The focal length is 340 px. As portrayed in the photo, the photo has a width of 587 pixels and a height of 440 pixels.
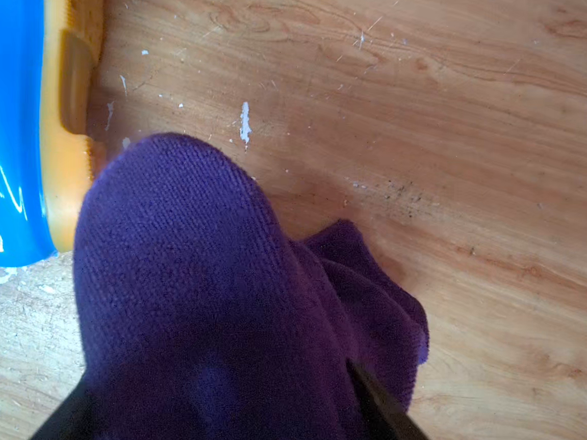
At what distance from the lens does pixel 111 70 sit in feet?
0.581

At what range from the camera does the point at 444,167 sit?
0.720 feet

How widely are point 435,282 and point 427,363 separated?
49 mm

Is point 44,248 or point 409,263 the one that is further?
point 409,263

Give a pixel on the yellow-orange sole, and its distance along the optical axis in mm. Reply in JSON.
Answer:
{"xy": [72, 65], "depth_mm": 134}

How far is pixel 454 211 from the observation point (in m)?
0.225

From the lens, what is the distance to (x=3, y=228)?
5.34 inches

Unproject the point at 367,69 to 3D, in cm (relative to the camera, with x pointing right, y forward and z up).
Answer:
(4.1, 20.2, 8.1)

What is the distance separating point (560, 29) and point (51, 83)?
0.272m

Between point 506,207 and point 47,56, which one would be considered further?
point 506,207

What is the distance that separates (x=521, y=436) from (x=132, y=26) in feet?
1.102

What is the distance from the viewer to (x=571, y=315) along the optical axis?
24.9cm

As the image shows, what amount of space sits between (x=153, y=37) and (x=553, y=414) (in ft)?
1.075

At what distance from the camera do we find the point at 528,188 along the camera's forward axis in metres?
0.230

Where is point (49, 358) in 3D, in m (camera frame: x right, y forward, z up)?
(-0.156, 0.200, -0.083)

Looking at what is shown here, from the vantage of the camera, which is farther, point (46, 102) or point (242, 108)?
point (242, 108)

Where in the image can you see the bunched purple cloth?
(204, 287)

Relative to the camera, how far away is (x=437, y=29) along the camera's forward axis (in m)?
0.206

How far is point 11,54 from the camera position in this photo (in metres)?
0.122
